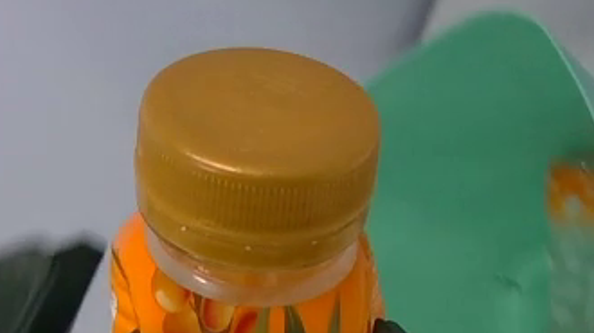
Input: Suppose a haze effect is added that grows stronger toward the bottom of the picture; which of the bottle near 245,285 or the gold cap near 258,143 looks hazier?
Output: the bottle
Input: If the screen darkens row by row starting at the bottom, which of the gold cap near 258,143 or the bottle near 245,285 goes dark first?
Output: the bottle
